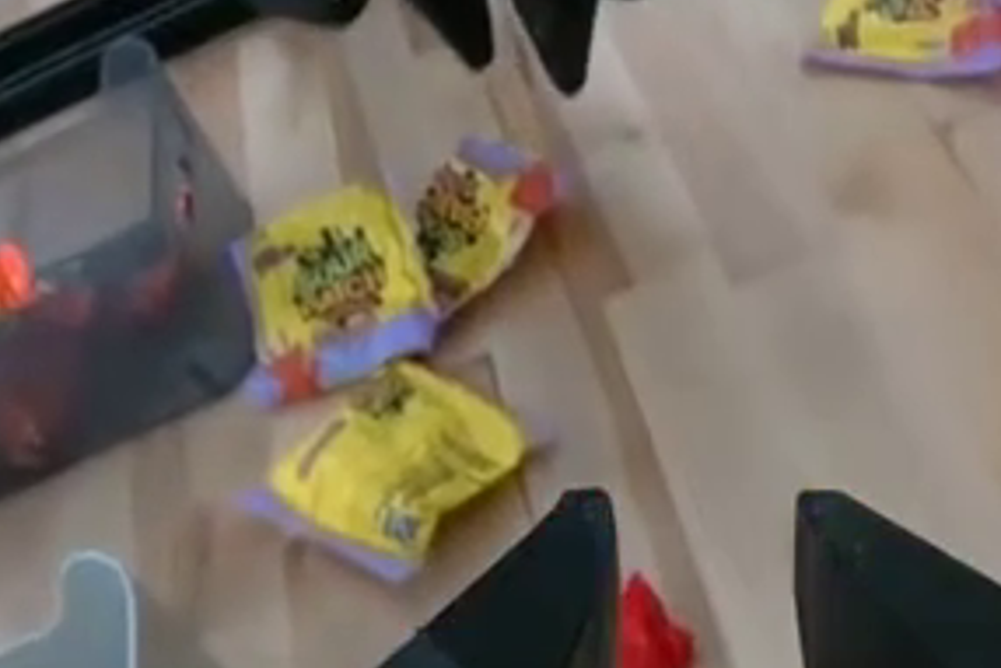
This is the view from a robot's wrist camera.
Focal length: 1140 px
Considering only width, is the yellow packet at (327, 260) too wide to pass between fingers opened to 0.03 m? yes
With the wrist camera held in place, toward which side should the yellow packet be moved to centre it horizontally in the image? right
